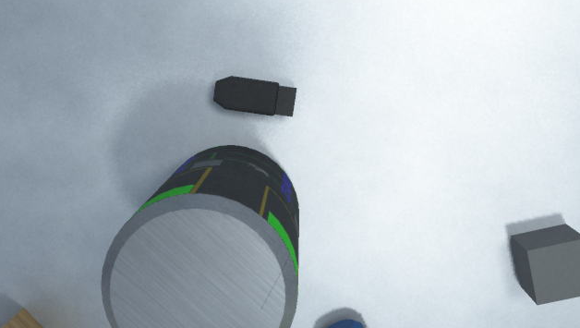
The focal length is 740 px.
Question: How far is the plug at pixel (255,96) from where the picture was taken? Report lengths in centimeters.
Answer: The plug at pixel (255,96) sits about 33.4 cm away.

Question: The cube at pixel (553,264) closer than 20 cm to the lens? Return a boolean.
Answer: False

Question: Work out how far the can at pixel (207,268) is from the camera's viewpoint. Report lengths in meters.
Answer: Looks like 0.238 m.

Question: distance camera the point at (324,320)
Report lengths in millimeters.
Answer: Approximately 368 mm.

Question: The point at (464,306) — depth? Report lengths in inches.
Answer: Roughly 14.4 in.

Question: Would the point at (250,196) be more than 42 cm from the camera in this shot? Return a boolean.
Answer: False

